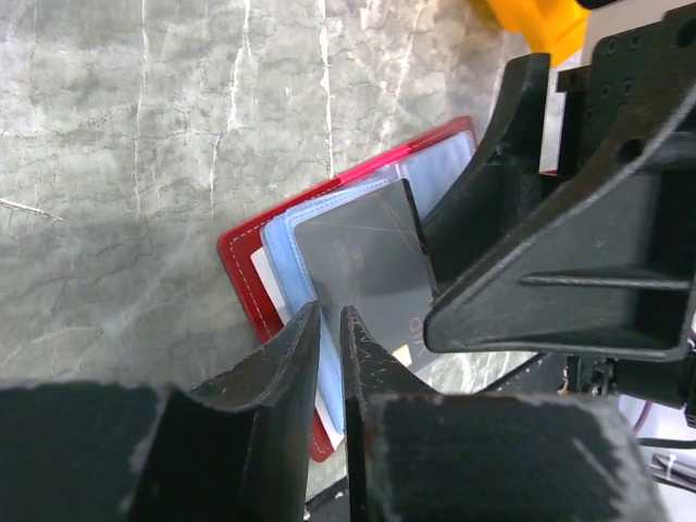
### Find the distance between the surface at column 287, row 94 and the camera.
About 15.5 cm.

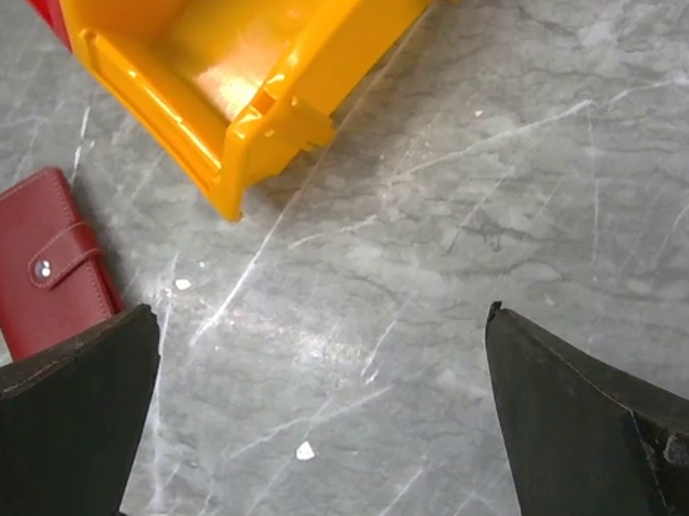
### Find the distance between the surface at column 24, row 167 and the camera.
About 33.6 cm.

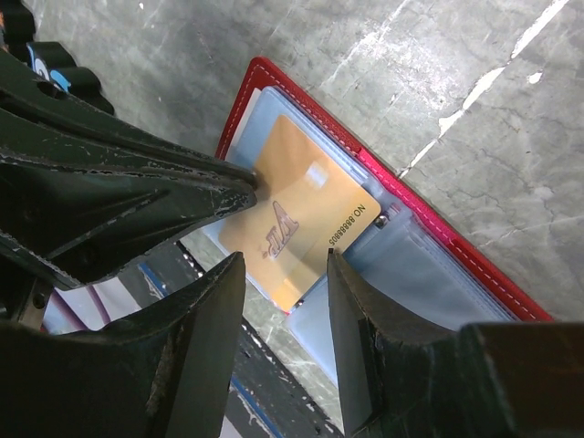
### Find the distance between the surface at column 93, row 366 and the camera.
About 4.7 cm.

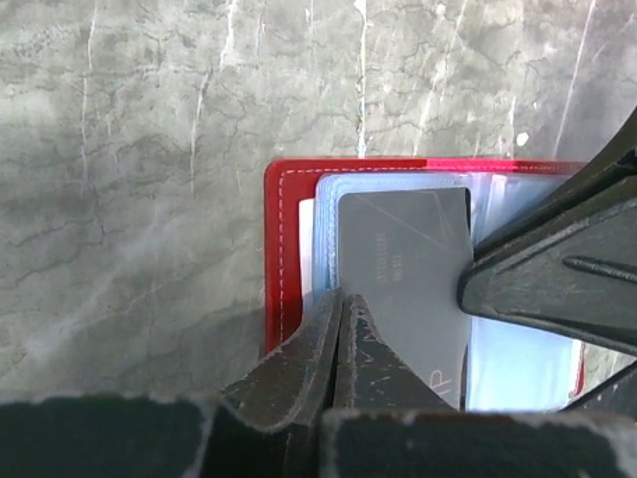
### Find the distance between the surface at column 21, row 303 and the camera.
About 11.1 cm.

